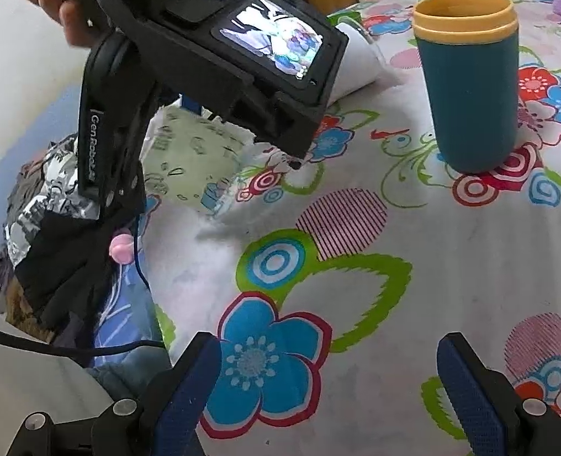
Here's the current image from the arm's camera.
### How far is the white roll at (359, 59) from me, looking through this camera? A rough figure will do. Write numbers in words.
twenty-seven centimetres

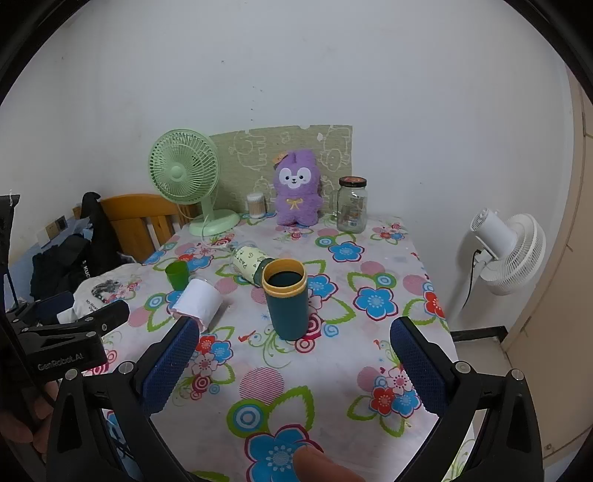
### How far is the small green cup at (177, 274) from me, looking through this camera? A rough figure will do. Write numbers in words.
forty-one centimetres

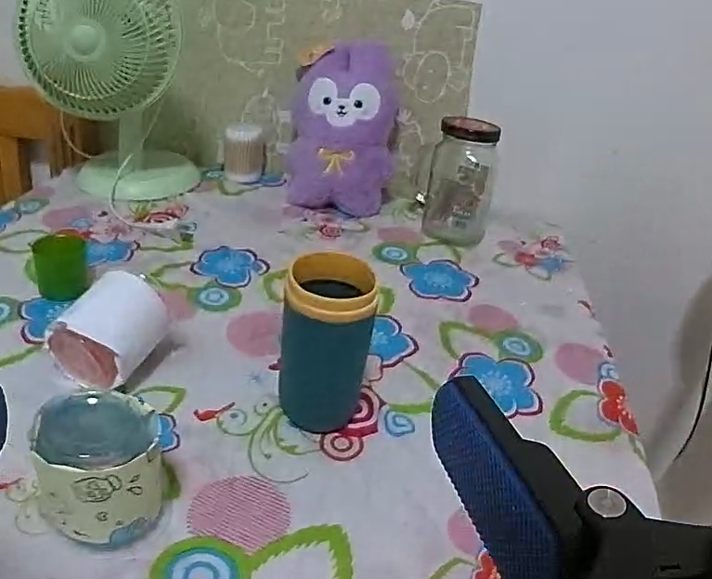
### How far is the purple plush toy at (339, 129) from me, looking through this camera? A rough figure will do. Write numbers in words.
sixty-eight centimetres

